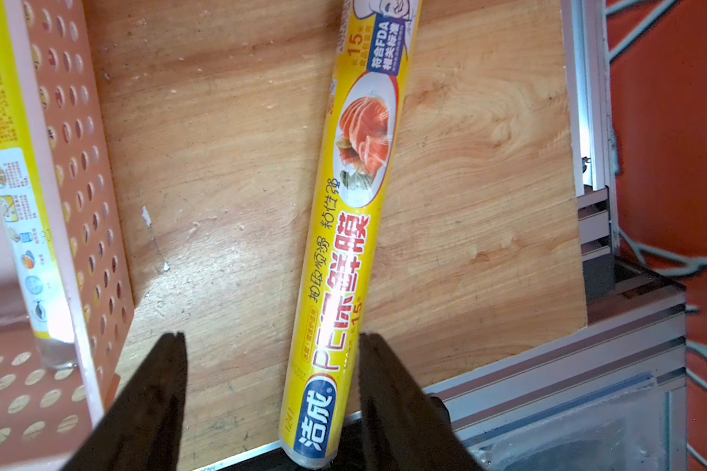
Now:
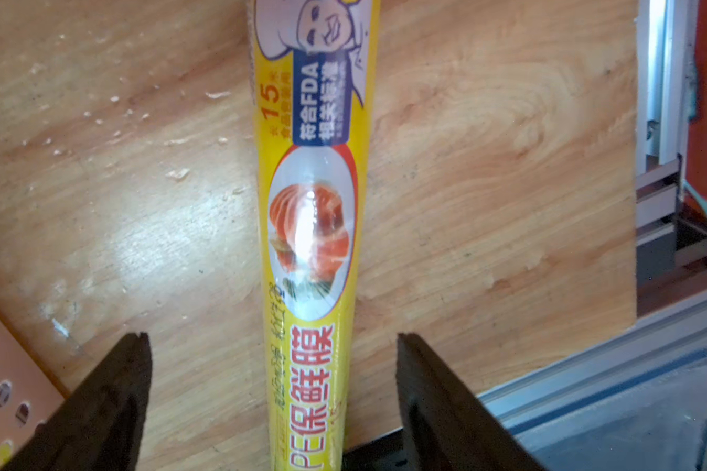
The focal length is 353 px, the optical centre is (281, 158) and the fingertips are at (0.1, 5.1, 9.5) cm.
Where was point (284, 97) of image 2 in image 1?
[365, 40]
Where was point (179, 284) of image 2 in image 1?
[245, 197]
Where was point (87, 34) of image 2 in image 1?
[240, 0]
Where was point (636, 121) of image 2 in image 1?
[574, 149]
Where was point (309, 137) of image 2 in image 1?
[377, 66]
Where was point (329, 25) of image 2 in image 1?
[398, 3]
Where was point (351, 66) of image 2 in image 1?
[405, 30]
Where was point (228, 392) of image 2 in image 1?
[257, 318]
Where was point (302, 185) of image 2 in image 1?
[367, 98]
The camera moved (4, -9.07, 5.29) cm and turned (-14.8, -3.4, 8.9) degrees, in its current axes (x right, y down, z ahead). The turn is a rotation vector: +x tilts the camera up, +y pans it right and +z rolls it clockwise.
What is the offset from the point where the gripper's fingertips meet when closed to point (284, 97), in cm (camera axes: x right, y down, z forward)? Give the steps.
In image 1: (365, 40)
Lens distortion: small
Corrected for the turn = (365, 40) rotated by (14.8, 3.4, -8.9) degrees = (371, -93)
Shift in y = -93 - 97 = -190 px
Pixels from centre = -93 - 158 = -251 px
Depth = (focal length * move down - pixels from centre * move ahead) / shift = (353 * (-9.07) - (-251) * 5.29) / (-190) = (-3201.71 - (-1327.79)) / (-190) = -1873.92 / (-190) = 9.9 cm
Right of the camera = (x - centre x) * depth / focal length = (284 - 281) * 9.9 / 353 = 0.1 cm
Down from the camera = (y - centre y) * depth / focal length = (97 - 158) * 9.9 / 353 = -1.7 cm
From the fingertips = (right, down, depth) - fingertips = (0.1, -1.7, 9.9) - (0.1, 5.1, 9.5) = (0.0, -6.8, 0.4) cm
Between the fingers? no
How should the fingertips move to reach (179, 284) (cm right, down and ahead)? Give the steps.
In image 1: (245, 197)
Lens distortion: small
Corrected for the turn = (245, 197) rotated by (14.8, 3.4, -8.9) degrees = (265, 109)
Shift in y = 109 - 284 = -175 px
Pixels from centre = 109 - 158 = -49 px
Depth = (focal length * move down - pixels from centre * move ahead) / shift = (353 * (-9.07) - (-49) * 5.29) / (-175) = (-3201.71 - (-259.21)) / (-175) = -2942.5 / (-175) = 16.8 cm
Right of the camera ~ -4.9 cm
Down from the camera ~ 5.6 cm
From the fingertips = (right, down, depth) - fingertips = (-4.9, 5.6, 16.8) - (0.1, 5.1, 9.5) = (-5.0, 0.5, 7.3) cm
Between the fingers? no
